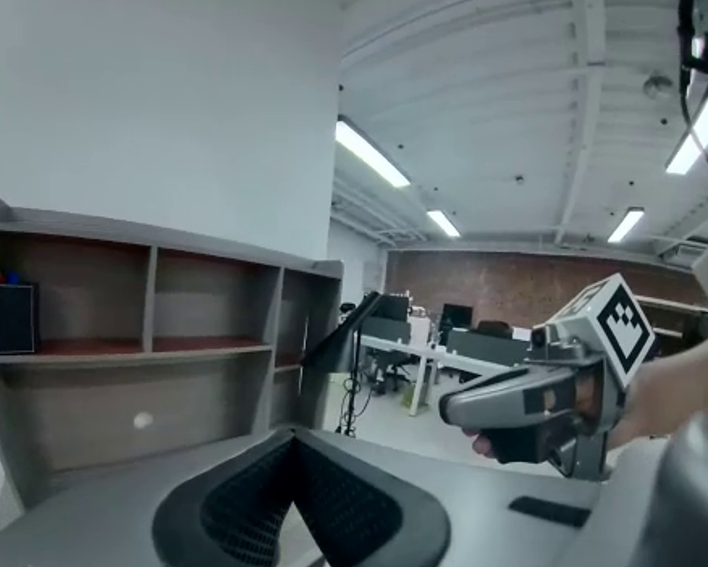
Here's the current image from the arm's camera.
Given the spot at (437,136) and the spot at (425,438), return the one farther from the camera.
spot at (437,136)
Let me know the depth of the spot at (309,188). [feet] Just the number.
2.9
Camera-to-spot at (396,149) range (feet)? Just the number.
9.0
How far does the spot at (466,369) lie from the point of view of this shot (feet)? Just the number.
7.5
